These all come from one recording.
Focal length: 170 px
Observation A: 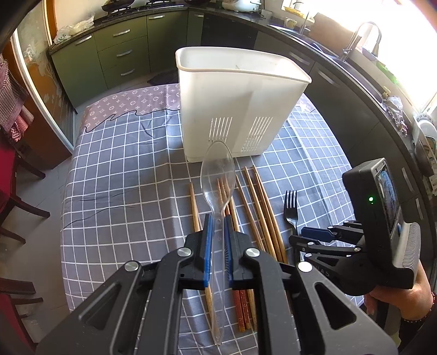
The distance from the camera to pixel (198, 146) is 22.0 centimetres.
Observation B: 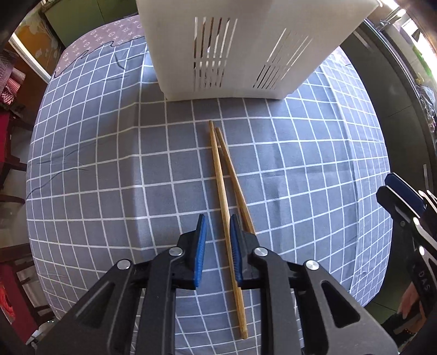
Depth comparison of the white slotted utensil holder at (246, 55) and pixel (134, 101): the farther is pixel (134, 101).
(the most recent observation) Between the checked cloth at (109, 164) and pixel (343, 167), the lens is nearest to the checked cloth at (109, 164).
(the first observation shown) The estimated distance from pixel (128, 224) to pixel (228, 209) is 14.2 centimetres.
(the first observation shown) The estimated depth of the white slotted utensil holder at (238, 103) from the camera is 16.1 centimetres.
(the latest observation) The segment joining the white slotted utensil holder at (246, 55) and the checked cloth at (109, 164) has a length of 14.8 centimetres.
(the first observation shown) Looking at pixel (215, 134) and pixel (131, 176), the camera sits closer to pixel (215, 134).
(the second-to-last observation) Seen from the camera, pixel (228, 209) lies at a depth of 22.9 centimetres.
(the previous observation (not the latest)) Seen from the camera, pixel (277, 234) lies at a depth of 22.0 centimetres.
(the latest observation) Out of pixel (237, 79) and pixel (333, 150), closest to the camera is pixel (237, 79).
